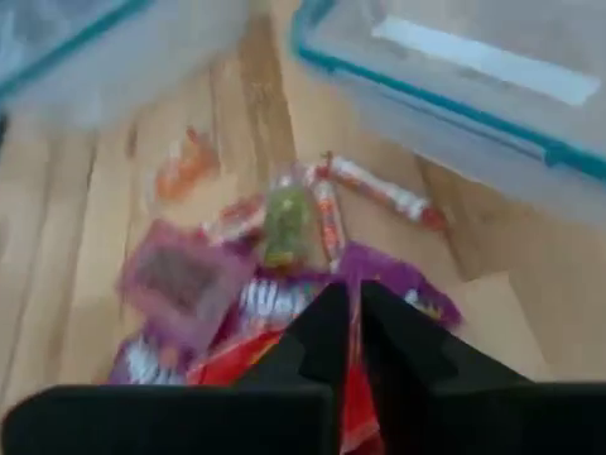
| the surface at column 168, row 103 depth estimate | 355 millimetres |
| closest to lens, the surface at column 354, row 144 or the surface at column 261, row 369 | the surface at column 261, row 369 |
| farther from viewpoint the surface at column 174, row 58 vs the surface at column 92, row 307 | the surface at column 174, row 58 |
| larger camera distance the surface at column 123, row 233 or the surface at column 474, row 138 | the surface at column 123, row 233 |
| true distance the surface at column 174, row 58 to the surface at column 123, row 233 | 153 millimetres |
